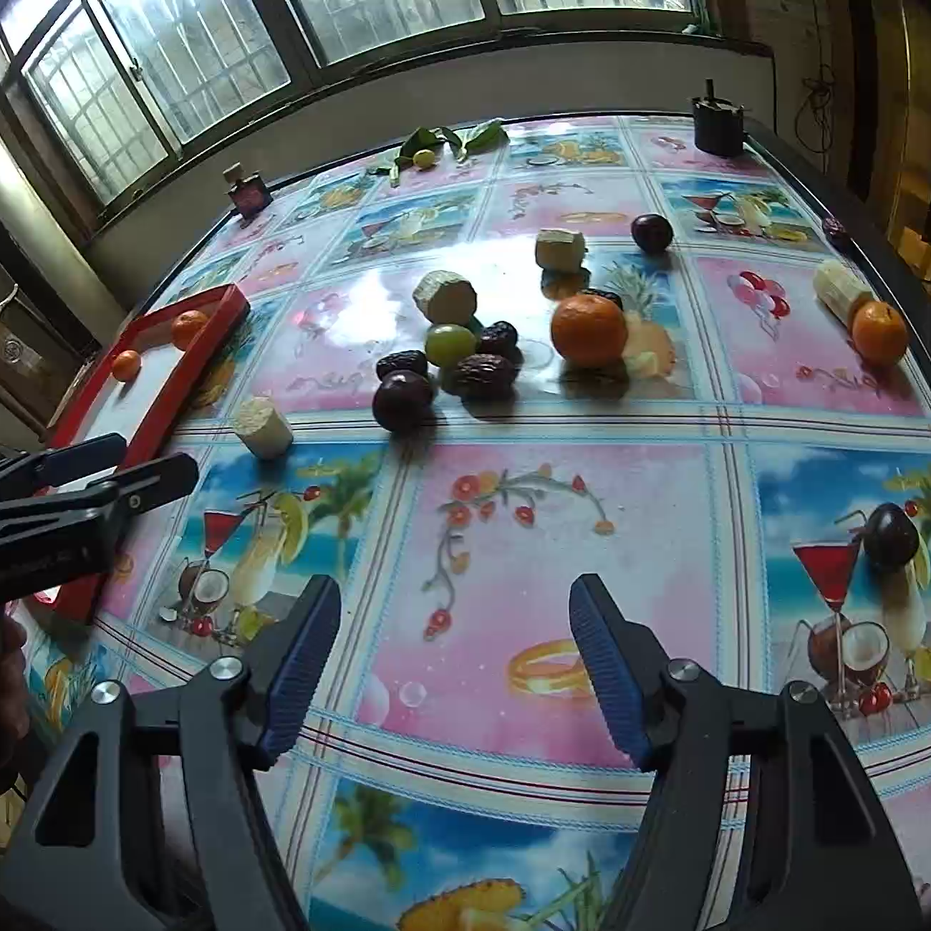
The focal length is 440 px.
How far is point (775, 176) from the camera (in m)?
0.271
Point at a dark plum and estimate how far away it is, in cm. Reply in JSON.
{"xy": [402, 402], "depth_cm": 20.1}
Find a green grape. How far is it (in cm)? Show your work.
Location: (451, 342)
Edges: (424, 346), (476, 346)
Apparent span = 476 - 424 = 52 px
Physical span ≈ 2.7 cm
Depth = focal length * physical span / apparent span = 440 * 2.7 / 52 = 22.8 cm
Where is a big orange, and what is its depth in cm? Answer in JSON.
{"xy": [589, 330], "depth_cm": 18.3}
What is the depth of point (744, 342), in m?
0.187
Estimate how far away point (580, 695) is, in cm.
13.0
